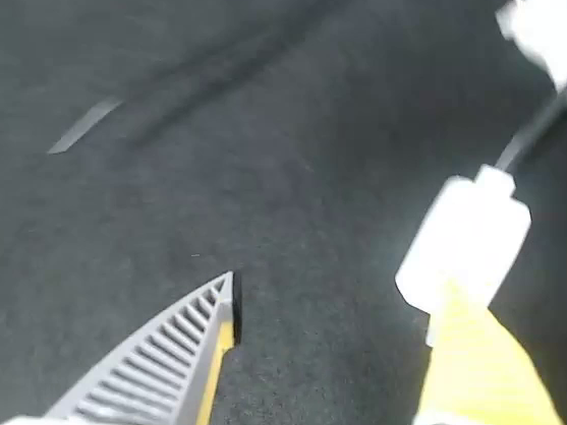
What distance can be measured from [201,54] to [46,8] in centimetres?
6.6

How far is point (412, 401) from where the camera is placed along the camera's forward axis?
7.68 inches

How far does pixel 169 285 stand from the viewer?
19.6 cm

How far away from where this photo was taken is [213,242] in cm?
19.2

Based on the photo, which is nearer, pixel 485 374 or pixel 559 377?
pixel 485 374

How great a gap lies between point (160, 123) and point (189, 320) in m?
0.104

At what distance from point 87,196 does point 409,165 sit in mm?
133

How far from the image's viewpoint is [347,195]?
0.187m

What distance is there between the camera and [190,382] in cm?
8.9

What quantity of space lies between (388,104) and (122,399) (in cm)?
14.2

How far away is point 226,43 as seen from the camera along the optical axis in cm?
18.1

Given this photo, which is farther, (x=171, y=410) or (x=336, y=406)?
(x=336, y=406)

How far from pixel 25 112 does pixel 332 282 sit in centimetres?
14.6

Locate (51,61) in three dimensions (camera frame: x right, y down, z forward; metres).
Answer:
(-0.095, -0.062, 0.187)

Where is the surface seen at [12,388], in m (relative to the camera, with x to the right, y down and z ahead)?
(-0.124, 0.081, 0.207)

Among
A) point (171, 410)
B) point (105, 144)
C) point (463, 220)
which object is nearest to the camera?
point (171, 410)

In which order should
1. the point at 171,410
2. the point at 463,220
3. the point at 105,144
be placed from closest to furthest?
the point at 171,410 → the point at 463,220 → the point at 105,144

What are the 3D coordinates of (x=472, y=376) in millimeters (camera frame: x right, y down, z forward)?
(37, 32, 92)

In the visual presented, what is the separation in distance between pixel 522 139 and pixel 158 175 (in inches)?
5.63

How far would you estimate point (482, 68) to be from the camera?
17.8 cm

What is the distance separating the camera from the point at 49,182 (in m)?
0.194

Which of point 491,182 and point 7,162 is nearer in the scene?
point 491,182

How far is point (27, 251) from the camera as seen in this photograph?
19.9cm
